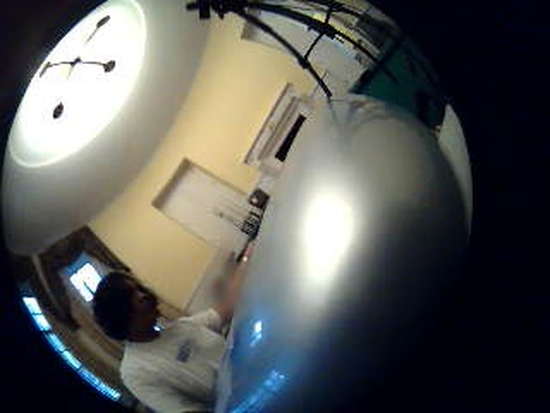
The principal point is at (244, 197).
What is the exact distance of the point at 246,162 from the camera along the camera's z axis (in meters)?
2.911

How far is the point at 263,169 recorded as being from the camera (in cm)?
290.2

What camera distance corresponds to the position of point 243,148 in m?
2.834

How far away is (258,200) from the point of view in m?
2.829

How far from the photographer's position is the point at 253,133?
2.714m

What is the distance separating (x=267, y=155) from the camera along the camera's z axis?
280.8cm

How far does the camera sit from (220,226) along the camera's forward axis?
280.0 centimetres

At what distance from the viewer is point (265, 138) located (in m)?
2.685
